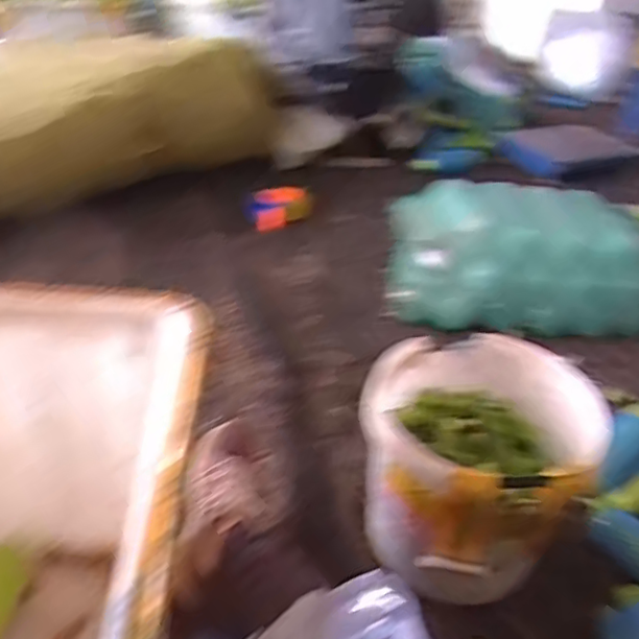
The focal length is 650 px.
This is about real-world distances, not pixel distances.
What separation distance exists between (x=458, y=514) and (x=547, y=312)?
2.213 ft

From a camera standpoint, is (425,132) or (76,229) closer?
(76,229)

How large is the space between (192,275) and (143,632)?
3.724 ft

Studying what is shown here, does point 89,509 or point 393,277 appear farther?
point 393,277

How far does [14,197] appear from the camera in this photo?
1742 millimetres

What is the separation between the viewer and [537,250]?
4.134 ft

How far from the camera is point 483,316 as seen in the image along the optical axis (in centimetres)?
133.5

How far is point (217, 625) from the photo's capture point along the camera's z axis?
683 mm

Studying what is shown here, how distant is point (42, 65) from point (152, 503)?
159.7 centimetres

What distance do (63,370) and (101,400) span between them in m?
0.05

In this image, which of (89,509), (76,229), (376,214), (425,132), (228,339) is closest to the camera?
(89,509)

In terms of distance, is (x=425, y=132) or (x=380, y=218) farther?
(x=425, y=132)

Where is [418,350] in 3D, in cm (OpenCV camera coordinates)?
(13.2, 4.1, 86.9)

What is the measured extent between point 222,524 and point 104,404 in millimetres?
190

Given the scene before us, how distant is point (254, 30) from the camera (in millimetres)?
2103

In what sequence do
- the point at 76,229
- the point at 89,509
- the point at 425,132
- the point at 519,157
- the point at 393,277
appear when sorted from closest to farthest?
the point at 89,509 → the point at 393,277 → the point at 76,229 → the point at 425,132 → the point at 519,157

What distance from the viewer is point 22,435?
728mm

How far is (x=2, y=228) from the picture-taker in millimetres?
1772

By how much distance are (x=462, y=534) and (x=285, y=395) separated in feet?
1.45

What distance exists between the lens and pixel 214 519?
0.75 m

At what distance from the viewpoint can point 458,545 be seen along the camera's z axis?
72.9 cm

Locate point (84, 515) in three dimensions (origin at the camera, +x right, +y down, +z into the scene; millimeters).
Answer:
(-280, 233, 775)

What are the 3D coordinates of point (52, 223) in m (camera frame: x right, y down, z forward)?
(-0.743, -0.266, 1.814)
